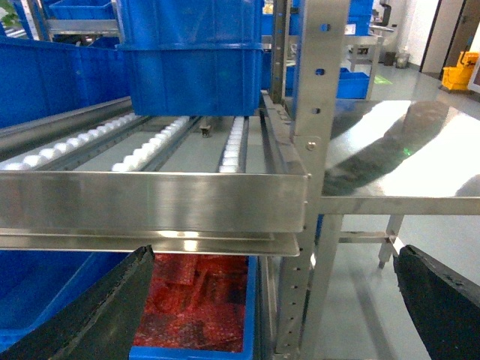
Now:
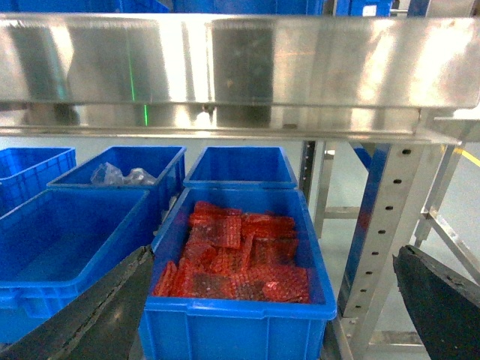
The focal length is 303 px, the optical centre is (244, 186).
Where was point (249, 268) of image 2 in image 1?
[196, 307]
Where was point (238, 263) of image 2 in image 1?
[188, 301]
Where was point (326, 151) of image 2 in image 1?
hidden
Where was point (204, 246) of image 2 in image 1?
[159, 284]
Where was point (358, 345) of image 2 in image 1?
out of view
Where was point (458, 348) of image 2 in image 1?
on the gripper
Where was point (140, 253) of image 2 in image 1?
on the gripper
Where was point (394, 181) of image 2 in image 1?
hidden
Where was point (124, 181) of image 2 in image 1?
hidden
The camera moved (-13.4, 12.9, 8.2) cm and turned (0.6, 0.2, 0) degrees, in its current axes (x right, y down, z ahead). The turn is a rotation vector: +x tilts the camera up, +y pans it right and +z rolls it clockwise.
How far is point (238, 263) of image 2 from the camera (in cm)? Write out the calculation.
Match in image 1: (188, 301)
Lens distortion: small
Corrected for the turn = (188, 301) rotated by (-0.6, -0.2, 0) degrees = (187, 305)
Shift in x = 187 - 238 = -51 px
Pixels from centre = 187 - 244 = -57 px
Depth = (focal length * move right - pixels from centre * move ahead) / shift = (303 * (-13.4) - (-57) * 8.2) / (-51) = (-4060.2 - (-467.4)) / (-51) = -3592.8 / (-51) = 70.4 cm
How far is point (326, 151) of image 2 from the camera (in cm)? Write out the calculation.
Match in image 1: hidden, so can't triangulate
Depth by eye ~ 110.7 cm
